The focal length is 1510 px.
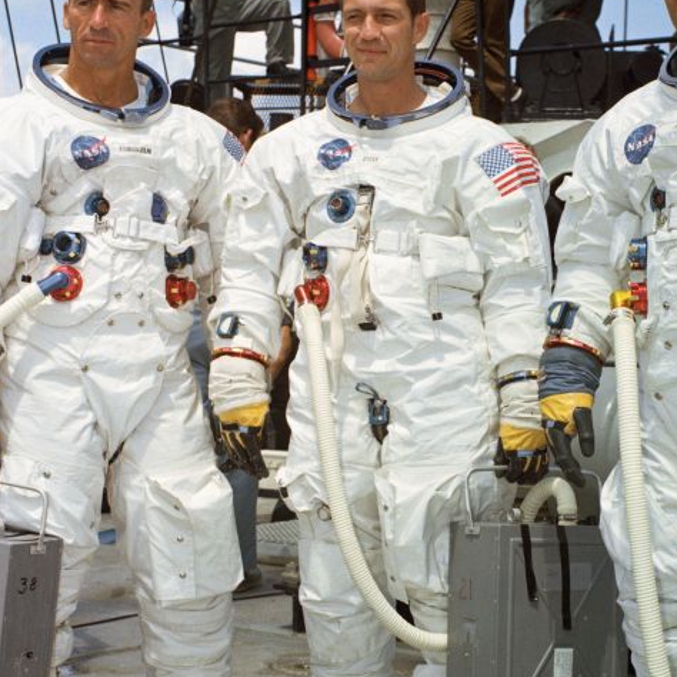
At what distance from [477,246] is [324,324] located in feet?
1.44

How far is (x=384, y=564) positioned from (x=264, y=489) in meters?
5.14

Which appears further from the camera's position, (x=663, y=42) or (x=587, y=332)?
(x=663, y=42)

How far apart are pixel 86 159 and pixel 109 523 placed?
473cm

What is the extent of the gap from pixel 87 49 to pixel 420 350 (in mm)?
1208

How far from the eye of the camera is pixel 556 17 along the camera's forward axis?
387 inches

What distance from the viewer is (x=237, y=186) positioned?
3.98 meters

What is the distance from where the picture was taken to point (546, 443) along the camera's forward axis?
145 inches

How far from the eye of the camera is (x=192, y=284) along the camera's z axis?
4103 millimetres

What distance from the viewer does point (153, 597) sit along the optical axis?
401cm

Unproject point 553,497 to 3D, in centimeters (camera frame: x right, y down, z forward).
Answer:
(54, 40, 376)

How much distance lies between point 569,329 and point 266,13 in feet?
25.3

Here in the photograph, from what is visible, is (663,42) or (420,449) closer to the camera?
(420,449)

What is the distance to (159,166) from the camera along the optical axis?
4027mm

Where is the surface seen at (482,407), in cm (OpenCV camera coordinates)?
(36, 17, 375)

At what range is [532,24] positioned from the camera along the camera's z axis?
34.0 feet

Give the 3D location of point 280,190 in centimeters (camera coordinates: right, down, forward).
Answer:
(-15, -38, 396)

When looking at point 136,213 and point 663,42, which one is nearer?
point 136,213

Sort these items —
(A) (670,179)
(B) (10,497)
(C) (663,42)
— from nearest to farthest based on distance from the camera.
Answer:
(A) (670,179), (B) (10,497), (C) (663,42)

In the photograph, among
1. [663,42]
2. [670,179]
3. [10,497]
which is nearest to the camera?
[670,179]

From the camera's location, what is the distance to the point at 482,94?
882 cm

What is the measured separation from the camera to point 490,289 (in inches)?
150

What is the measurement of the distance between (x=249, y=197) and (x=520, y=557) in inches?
46.4
